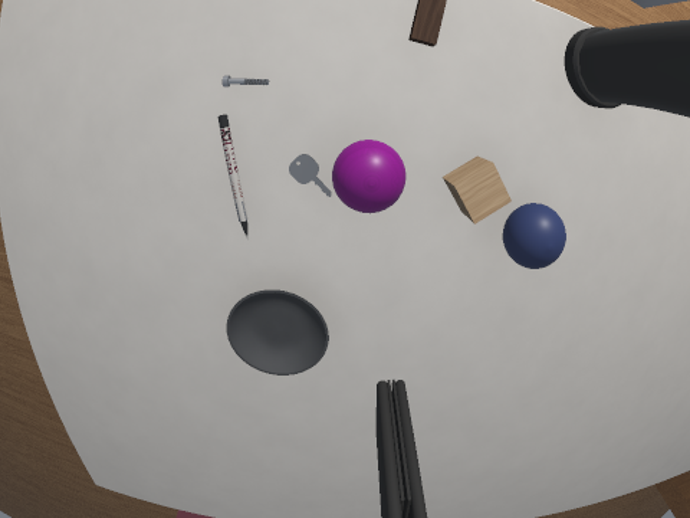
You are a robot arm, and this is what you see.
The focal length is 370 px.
Taking depth into account, the key near x=306, y=171 and the cube near x=477, y=189 are 16 cm apart.
Taking depth into account, the block near x=427, y=22 and the bolt near x=237, y=81 are 18 cm apart.
Taking depth into account, the bowl near x=278, y=333 and the surface at x=604, y=56 are 44 cm apart.
